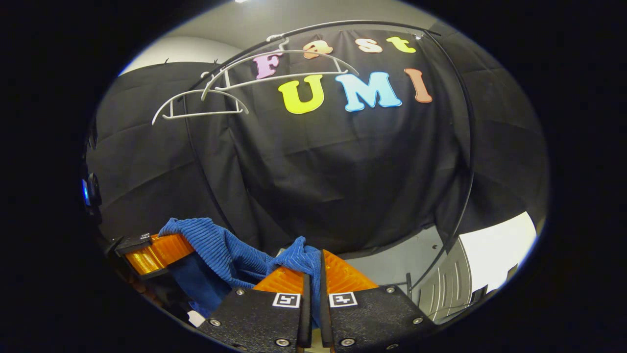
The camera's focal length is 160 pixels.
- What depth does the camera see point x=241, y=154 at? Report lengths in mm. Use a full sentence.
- The camera is separated from point x=241, y=154 by 924 mm.
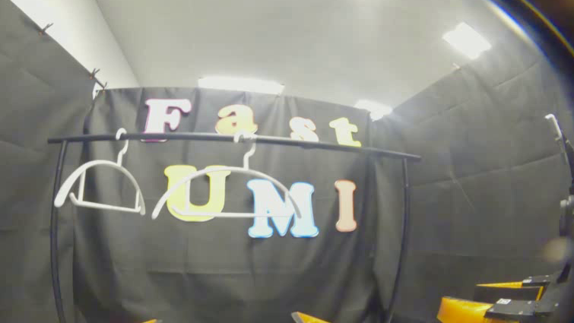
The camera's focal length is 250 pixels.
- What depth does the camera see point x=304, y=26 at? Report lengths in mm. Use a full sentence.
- The camera is separated from point x=304, y=26 by 1983 mm.
